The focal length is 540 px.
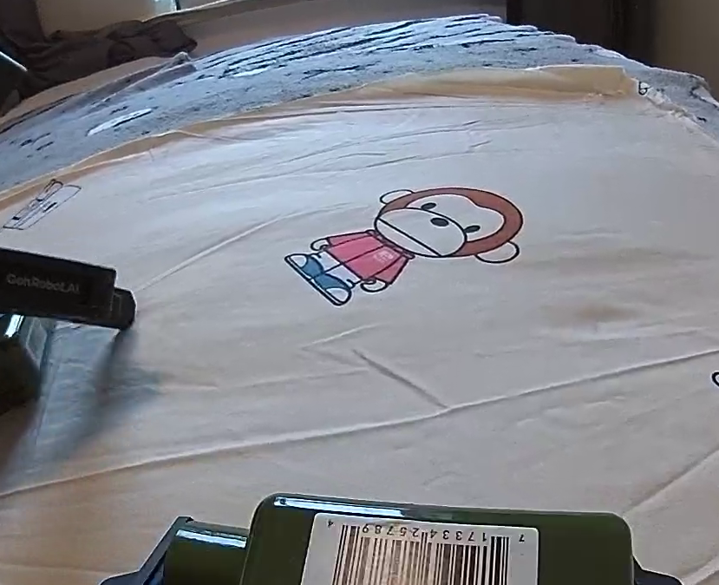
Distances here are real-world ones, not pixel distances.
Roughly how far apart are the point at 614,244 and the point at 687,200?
3.34 inches

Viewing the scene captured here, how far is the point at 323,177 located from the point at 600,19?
1394 mm

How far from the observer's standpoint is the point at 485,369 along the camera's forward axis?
18.1 centimetres

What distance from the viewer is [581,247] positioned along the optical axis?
24.0cm

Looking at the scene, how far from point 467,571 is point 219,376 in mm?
146

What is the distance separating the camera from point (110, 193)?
1.317 feet

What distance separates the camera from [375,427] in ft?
0.545

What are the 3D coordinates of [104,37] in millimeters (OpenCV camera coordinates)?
(-744, -782, 1329)

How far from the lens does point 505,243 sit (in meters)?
0.250

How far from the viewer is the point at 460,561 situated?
70 mm

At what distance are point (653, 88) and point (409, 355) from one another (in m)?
0.410

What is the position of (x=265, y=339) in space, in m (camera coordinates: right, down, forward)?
(-0.038, 0.018, 0.212)

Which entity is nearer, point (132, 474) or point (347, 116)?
point (132, 474)

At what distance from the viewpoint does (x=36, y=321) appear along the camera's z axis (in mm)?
213

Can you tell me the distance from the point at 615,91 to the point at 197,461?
18.58 inches

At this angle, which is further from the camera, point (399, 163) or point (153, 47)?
point (153, 47)

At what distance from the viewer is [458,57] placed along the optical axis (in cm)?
60.1

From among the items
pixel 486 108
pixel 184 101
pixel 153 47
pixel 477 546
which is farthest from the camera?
pixel 153 47

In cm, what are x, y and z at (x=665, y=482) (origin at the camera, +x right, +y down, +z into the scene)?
(8.9, 5.2, 12.9)

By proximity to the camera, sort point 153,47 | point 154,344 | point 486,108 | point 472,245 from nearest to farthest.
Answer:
1. point 154,344
2. point 472,245
3. point 486,108
4. point 153,47

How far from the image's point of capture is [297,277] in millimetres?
249

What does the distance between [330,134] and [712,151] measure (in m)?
0.298

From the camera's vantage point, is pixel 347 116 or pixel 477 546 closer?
pixel 477 546
